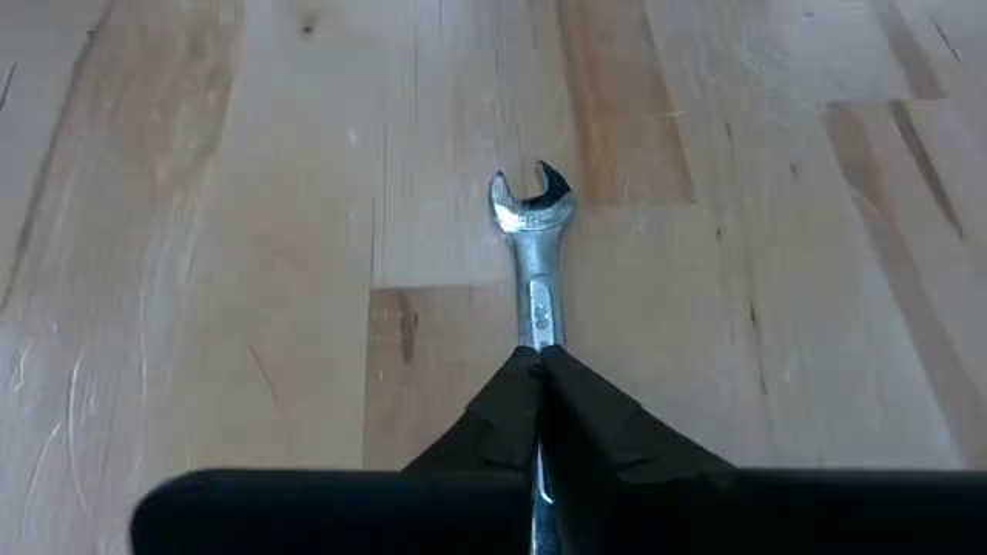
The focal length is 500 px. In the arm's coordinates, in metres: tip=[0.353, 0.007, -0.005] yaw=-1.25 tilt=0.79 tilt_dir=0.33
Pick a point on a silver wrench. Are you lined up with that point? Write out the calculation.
Silver wrench: at (534, 253)
Spot straight below the gripper: (540, 375)
Offset right in the picture ≈ -0.001 m
Offset up in the picture ≈ 0.030 m
Picture right, in the arm's axes = (cos(yaw), sin(yaw)) = (cos(-1.25), sin(-1.25)) = (0.315, -0.949)
Picture up, in the arm's axes = (-sin(yaw), cos(yaw)) = (0.949, 0.315)
Move = offset right * picture right + offset up * picture up = -0.001 * (0.315, -0.949) + 0.030 * (0.949, 0.315) = (0.028, 0.010) m
New position = tip + move = (0.353, 0.007) + (0.028, 0.010) = (0.381, 0.017) m
Length of the move = sqrt(0.028^2 + 0.010^2) = 0.030 m
Lined up (within 0.02 m)? 0.030 >= 0.02, so no
